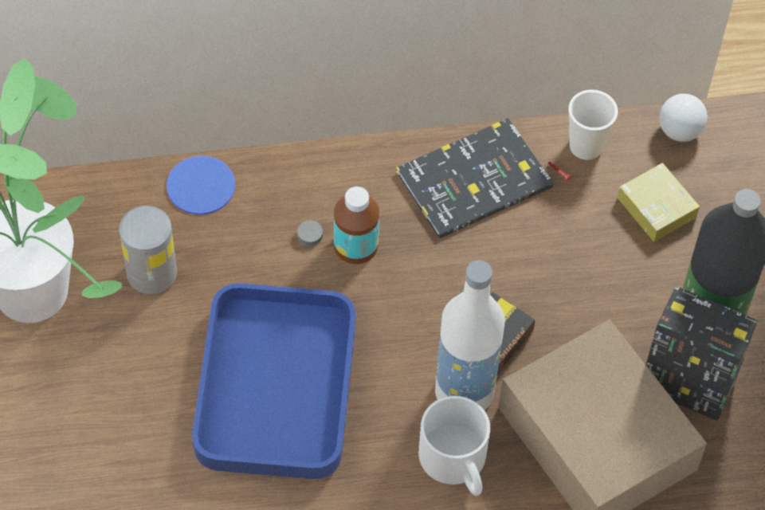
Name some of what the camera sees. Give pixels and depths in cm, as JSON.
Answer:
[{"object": "mug", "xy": [454, 441], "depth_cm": 258.3}, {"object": "ball", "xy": [683, 117], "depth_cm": 278.3}]

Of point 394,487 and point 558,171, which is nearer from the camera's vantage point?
point 394,487

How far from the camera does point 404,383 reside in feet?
8.63

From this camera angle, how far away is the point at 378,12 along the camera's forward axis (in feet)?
10.31

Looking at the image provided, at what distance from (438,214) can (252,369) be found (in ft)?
1.11

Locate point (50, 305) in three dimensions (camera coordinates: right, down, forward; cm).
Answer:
(-42.9, 6.5, 263.5)

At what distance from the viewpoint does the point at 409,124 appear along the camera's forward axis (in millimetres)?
3418

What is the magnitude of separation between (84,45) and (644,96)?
959 millimetres

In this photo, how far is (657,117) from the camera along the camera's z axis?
2.85 metres

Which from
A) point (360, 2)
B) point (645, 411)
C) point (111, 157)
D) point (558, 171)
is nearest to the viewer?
point (645, 411)

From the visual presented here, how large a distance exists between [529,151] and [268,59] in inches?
22.67

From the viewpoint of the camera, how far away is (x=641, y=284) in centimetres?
271.3

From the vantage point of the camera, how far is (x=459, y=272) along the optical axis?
2.72 metres

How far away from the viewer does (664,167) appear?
2.78 meters

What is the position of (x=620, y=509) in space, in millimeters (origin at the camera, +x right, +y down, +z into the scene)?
(294, 314, 2517)

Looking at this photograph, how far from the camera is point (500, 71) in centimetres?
332.3

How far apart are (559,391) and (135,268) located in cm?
57.0

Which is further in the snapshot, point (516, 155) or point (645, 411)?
point (516, 155)
